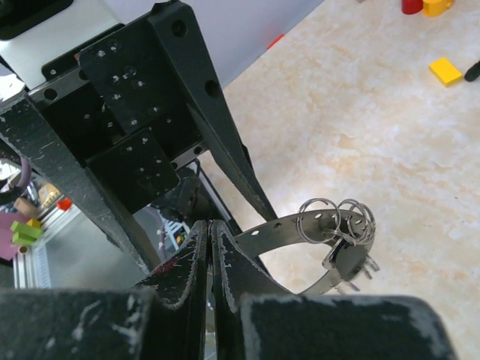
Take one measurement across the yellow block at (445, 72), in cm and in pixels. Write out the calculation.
Actual size ≈ 5.2 cm
Endpoints: (434, 60), (455, 82)
Size in pixels = √((455 − 434)² + (82 − 60)²) = 30 px
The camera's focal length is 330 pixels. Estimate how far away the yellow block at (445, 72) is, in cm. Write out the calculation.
Depth = focal length × actual size / size in pixels = 330 × 5.2 / 30 = 57.2 cm
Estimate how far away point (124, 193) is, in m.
0.18
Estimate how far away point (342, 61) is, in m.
0.64
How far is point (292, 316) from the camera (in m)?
0.03
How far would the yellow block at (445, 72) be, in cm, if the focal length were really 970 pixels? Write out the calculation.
Depth = focal length × actual size / size in pixels = 970 × 5.2 / 30 = 168.1 cm
